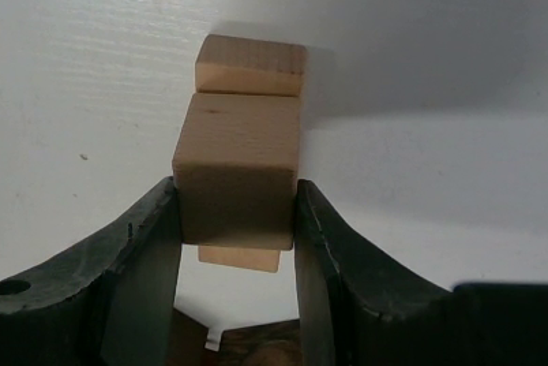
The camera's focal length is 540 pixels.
Input: Is the small tan block seen at column 233, row 66 on the gripper's line, within 4.3 cm? Write 1 for yes and 0 for no.
Output: 1
Input: In gripper-forward terms, how far away is the small tan block seen at column 233, row 66 from the tips, in cm?
Output: 2.3 cm
